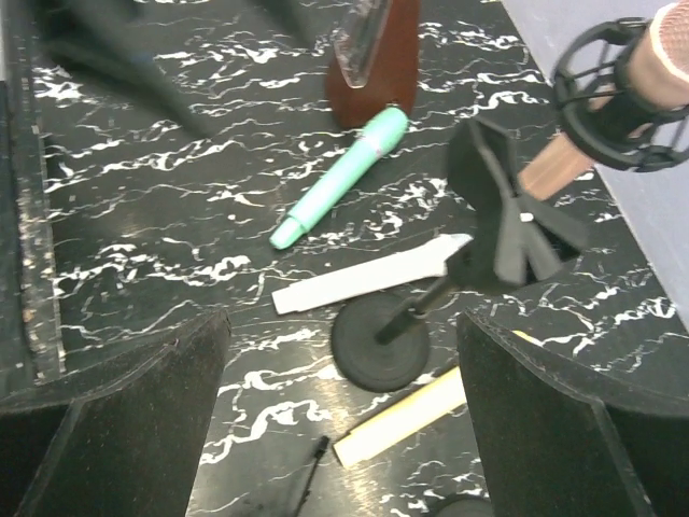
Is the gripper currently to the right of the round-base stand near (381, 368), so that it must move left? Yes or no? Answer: no
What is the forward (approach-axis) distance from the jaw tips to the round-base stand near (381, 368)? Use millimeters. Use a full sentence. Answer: The gripper's remaining advance to be level with the round-base stand near (381, 368) is 122 mm.
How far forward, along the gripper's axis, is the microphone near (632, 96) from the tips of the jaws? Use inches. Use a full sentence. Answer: In the gripper's forward direction, the gap from the tips to the microphone near (632, 96) measures 5.2 in.
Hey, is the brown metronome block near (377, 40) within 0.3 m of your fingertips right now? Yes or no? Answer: no
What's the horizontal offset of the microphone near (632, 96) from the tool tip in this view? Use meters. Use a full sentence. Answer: Centering the tool tip on the microphone near (632, 96) calls for a sideways translation of 0.156 m right.
